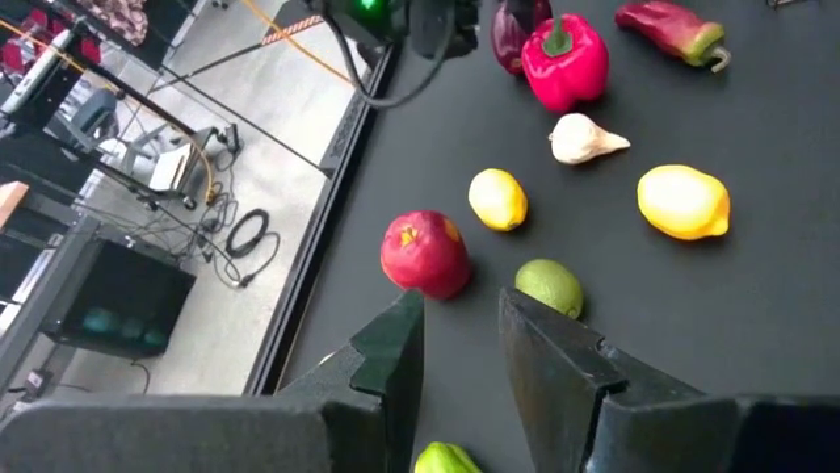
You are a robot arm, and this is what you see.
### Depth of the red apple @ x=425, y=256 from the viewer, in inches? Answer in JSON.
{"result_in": 14.2}

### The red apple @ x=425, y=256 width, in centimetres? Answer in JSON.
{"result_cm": 7.9}

